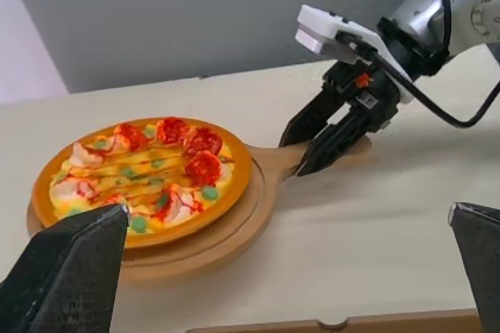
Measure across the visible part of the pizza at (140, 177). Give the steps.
Actual size ≈ 14.2 cm
Edge pixels: (49, 187), (234, 168)
Apparent size = √((234 - 49)² + (187 - 168)²) = 186 px
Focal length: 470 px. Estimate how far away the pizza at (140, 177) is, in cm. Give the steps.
Depth = focal length · actual size / apparent size = 470 · 14.2 / 186 = 35.9 cm
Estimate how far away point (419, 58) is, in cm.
36.3
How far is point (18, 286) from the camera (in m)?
0.065
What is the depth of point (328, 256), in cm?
36.6
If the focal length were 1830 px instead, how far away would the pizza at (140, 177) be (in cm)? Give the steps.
Depth = focal length · actual size / apparent size = 1830 · 14.2 / 186 = 139.7 cm
